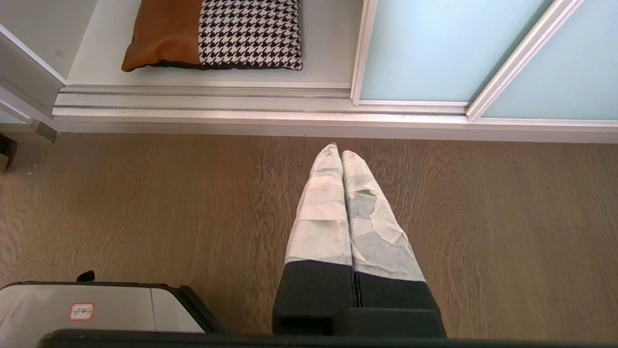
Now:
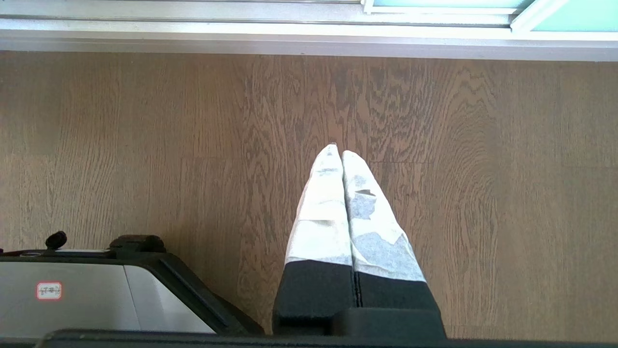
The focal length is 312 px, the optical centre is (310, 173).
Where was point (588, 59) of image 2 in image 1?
[533, 140]
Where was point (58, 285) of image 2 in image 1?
[90, 306]
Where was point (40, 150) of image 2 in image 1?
[76, 210]
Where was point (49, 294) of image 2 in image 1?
[80, 314]
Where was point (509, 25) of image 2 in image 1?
[465, 113]
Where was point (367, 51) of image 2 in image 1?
[357, 133]
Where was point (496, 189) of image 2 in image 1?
[476, 246]
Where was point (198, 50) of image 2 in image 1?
[221, 132]
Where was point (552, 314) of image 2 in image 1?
out of view
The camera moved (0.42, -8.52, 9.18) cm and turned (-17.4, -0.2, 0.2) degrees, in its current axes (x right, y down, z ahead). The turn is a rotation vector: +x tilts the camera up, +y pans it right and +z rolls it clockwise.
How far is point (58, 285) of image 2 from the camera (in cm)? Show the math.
Same point in image 1: (90, 306)
Lens distortion: small
Corrected for the turn = (90, 306) rotated by (17.4, 0.2, -0.2) degrees = (108, 205)
Parallax in y = 205 - 285 = -80 px
Pixels from centre = 205 - 173 = 32 px
Depth = (focal length * move down - pixels from centre * move ahead) / parallax = (312 * (-8.52) - 32 * 9.18) / (-80) = (-2658.24 - 293.76) / (-80) = -2952 / (-80) = 36.9 cm
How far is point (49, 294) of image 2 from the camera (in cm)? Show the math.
Same point in image 1: (80, 314)
Lens distortion: small
Corrected for the turn = (80, 314) rotated by (17.4, 0.2, -0.2) degrees = (101, 211)
Parallax in y = 211 - 294 = -83 px
Pixels from centre = 211 - 173 = 38 px
Depth = (focal length * move down - pixels from centre * move ahead) / parallax = (312 * (-8.52) - 38 * 9.18) / (-83) = (-2658.24 - 348.84) / (-83) = -3007.08 / (-83) = 36.2 cm
